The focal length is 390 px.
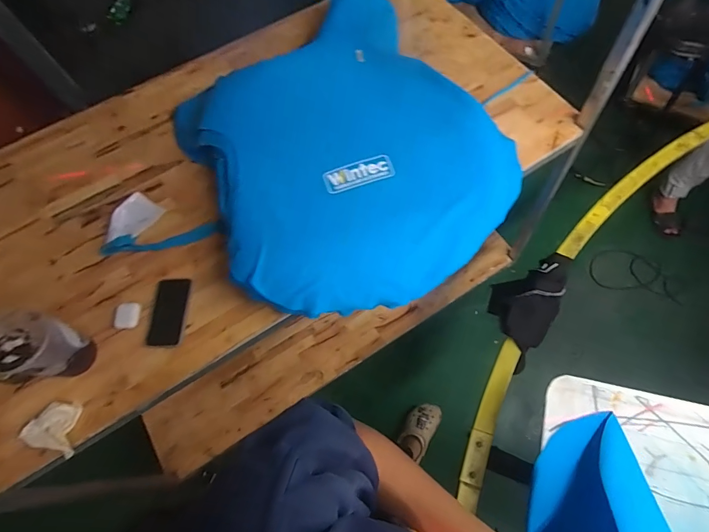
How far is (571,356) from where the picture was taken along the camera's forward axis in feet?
5.038

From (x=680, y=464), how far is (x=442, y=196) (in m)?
0.609

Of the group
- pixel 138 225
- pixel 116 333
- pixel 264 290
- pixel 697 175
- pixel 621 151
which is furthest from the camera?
pixel 621 151

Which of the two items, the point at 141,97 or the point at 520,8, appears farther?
the point at 520,8

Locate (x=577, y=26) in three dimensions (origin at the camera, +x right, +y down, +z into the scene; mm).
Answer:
(1094, -1163, 1893)

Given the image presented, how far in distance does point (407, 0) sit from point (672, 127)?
130.8cm

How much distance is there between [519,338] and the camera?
0.856 meters

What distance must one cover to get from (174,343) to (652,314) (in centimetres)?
168.1

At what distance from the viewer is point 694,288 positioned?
1523 mm

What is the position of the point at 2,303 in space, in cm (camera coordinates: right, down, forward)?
(-78.4, 9.2, 94.3)

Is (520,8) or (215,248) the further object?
(520,8)

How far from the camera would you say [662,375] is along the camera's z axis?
4.516ft

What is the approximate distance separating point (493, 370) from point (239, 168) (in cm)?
66.0

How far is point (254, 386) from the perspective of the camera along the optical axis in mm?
1444

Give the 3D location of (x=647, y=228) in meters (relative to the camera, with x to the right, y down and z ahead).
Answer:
(1.277, -0.160, 1.589)

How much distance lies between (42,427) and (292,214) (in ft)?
1.968

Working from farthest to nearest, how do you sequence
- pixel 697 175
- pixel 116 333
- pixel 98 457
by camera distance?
pixel 697 175
pixel 98 457
pixel 116 333

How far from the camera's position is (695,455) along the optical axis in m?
0.562

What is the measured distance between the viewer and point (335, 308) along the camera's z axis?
73.2 centimetres

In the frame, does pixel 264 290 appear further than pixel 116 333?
No

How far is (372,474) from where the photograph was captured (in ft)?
1.172

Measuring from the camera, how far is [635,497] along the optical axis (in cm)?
50.9

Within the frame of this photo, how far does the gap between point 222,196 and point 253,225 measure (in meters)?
0.131
